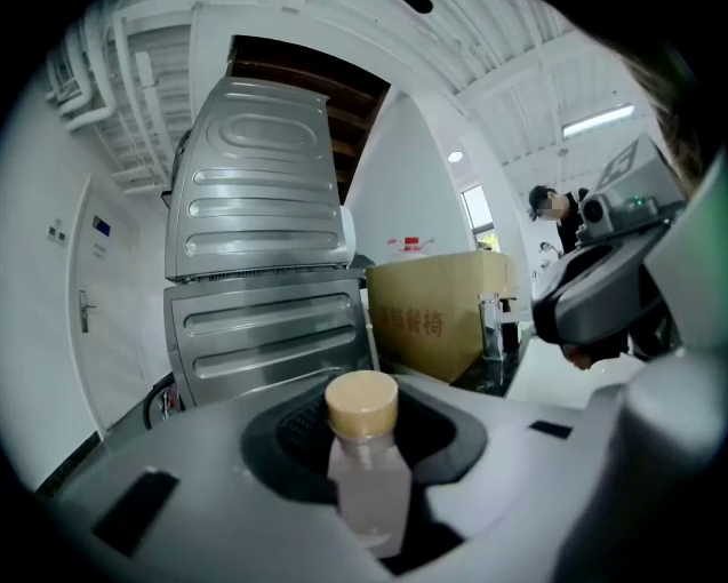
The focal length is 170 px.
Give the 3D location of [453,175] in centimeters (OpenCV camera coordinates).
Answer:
(59.8, -78.4, 95.8)

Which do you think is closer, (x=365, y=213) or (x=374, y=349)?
(x=374, y=349)

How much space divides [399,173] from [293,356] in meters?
1.470

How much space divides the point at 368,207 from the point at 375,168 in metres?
0.380

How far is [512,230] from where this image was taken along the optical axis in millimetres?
1262

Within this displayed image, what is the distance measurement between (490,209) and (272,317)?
198.5cm

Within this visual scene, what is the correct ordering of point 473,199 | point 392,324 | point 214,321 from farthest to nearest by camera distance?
1. point 473,199
2. point 392,324
3. point 214,321

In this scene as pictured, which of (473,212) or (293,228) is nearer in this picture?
(293,228)

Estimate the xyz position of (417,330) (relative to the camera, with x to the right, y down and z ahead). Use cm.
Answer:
(19.8, 14.6, 61.3)

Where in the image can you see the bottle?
(369, 488)

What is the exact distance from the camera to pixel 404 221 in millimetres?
1283

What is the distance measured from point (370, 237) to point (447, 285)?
49.85 inches

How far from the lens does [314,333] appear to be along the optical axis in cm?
41.7

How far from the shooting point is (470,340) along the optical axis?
0.453m

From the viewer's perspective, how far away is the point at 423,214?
113.0 cm

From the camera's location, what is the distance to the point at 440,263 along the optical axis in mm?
515

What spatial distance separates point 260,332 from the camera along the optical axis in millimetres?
347

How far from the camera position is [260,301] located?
35.4 cm
